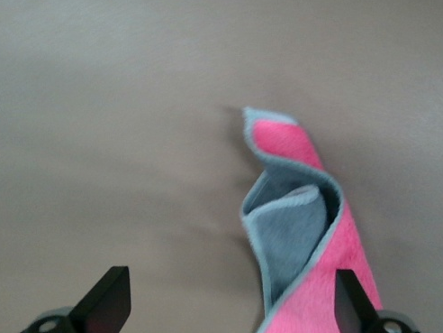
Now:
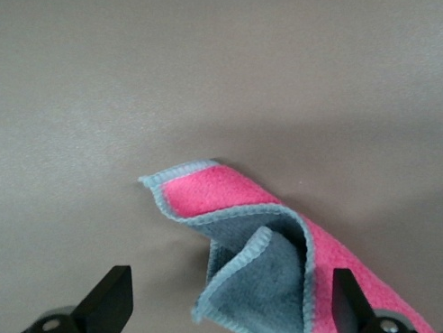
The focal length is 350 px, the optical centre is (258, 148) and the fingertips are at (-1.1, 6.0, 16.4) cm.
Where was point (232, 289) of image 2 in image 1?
[274, 218]
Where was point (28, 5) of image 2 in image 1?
out of view
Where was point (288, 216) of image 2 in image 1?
[332, 187]
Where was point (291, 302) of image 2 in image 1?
[309, 244]
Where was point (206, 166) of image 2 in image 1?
[291, 123]
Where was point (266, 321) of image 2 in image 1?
[284, 249]
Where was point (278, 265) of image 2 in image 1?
[315, 217]
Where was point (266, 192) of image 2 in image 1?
[321, 163]
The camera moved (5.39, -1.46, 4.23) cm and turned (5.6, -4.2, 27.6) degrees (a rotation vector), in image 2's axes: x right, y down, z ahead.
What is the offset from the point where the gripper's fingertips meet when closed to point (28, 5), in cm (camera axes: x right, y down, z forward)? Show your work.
Match in image 1: out of view, so can't triangulate
Estimated depth ≈ 17.6 cm
Right of the camera ≈ -11.8 cm
Down from the camera ≈ -7.3 cm
From the fingertips = (right, down, depth) - fingertips = (-11.8, -7.3, 17.6) - (-1.1, 6.0, 16.4) = (-10.7, -13.3, 1.2) cm
Between the fingers? no
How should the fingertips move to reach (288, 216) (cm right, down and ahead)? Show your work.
Match in image 1: (332, 187)
Lens distortion: small
Without the rotation = (332, 187) rotated by (-5.6, 4.2, -27.6) degrees = (378, 176)
Parallax in x = 378 - 288 = 90 px
Pixels from centre = 378 - 258 = 120 px
Depth = (focal length · move right - pixels from centre · move ahead) / parallax = (350 · 5.39 - 120 · 4.23) / 90 = (1886.5 - 507.6) / 90 = 1378.9 / 90 = 15.3 cm
Right of the camera = (x - centre x) · depth / focal length = (288 - 258) · 15.3 / 350 = 1.3 cm
Down from the camera = (y - centre y) · depth / focal length = (216 - 148) · 15.3 / 350 = 3.0 cm
From the fingertips = (right, down, depth) - fingertips = (1.3, 3.0, 15.3) - (-1.1, 6.0, 16.4) = (2.4, -3.0, -1.1) cm
Between the fingers? no
